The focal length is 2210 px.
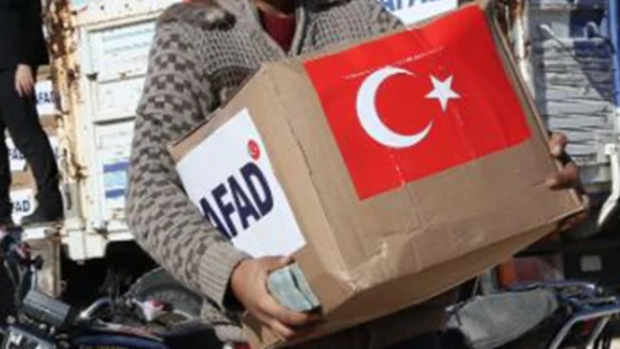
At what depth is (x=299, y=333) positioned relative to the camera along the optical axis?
362cm

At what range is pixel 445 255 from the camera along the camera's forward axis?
12.1 ft

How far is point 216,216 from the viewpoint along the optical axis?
380 centimetres

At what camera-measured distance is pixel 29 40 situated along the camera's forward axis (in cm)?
1215

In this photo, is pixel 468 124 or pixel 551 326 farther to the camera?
pixel 551 326

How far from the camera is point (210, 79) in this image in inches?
152

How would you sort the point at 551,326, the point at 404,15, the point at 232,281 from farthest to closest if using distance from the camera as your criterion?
the point at 404,15 → the point at 551,326 → the point at 232,281

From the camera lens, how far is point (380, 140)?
3.71 metres

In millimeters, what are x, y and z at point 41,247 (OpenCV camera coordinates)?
(-1429, 390, 11734)

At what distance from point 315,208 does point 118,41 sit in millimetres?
8170

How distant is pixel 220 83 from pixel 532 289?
16.1 feet

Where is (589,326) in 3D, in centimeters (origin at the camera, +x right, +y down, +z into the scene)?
(109, 59, 872)

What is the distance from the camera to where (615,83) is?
433 inches

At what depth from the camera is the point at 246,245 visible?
12.3 ft

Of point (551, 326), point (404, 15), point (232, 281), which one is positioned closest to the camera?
point (232, 281)

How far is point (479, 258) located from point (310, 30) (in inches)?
21.0

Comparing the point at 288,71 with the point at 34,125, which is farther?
the point at 34,125

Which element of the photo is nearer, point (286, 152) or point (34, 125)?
point (286, 152)

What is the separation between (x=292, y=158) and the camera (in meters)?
3.67

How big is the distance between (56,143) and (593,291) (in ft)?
13.5

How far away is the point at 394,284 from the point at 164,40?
64cm

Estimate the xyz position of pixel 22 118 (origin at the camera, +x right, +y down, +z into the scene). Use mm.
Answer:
(-1582, -305, 12109)

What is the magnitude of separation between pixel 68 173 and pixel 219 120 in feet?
27.4
